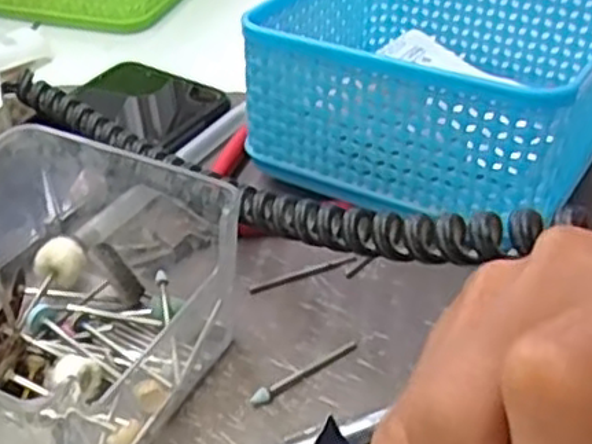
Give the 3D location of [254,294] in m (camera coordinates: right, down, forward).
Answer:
(-0.015, 0.027, 0.305)

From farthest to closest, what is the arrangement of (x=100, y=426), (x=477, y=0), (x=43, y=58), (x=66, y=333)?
(x=43, y=58) > (x=477, y=0) > (x=66, y=333) > (x=100, y=426)

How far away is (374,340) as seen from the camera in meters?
0.286

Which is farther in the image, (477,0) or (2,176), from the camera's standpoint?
(477,0)

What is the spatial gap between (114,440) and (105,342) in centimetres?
3.8

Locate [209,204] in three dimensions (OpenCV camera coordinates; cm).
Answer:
(-3.5, -0.7, 33.3)

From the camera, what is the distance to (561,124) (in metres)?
0.274

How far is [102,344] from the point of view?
27.4 cm

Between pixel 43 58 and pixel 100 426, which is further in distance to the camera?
pixel 43 58

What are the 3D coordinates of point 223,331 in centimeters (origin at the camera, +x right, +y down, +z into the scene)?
(-2.5, 3.8, 28.3)

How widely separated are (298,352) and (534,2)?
8.00 inches

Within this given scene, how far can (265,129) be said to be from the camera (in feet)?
1.087

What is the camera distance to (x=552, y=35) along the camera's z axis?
0.381m

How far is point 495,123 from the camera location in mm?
277

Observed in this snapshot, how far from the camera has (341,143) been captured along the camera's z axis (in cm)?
31.5

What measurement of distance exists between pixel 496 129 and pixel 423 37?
5.63 inches

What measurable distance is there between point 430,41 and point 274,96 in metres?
0.122

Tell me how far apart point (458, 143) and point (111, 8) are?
0.860ft

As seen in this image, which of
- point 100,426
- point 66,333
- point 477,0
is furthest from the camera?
point 477,0

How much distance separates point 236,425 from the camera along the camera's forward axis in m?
0.261

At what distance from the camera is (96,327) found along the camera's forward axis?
0.276 m

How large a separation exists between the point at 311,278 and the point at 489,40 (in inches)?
6.47

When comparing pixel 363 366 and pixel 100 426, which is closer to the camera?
pixel 100 426
